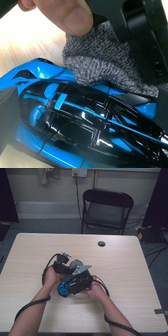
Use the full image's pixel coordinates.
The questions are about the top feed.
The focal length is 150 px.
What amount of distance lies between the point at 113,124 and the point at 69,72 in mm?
53

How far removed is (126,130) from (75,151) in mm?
30

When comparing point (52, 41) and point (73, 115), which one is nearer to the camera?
point (73, 115)

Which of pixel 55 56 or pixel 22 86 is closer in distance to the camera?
pixel 22 86

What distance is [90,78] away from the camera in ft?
0.356

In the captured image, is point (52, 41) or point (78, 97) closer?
point (78, 97)

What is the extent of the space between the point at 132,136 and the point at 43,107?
5.3 cm

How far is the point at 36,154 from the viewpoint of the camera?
3.11 inches

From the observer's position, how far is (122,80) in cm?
11.3

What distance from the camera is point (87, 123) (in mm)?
80

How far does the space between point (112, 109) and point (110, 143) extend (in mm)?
19

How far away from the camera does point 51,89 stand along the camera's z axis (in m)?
0.107

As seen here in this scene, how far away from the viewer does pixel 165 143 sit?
0.250 feet

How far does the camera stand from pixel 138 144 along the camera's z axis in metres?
0.085

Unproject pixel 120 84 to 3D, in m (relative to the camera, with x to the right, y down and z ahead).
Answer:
(0.026, 0.000, 0.114)

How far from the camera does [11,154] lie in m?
0.105

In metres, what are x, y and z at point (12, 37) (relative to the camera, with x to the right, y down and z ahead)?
(-0.081, -0.053, 0.166)
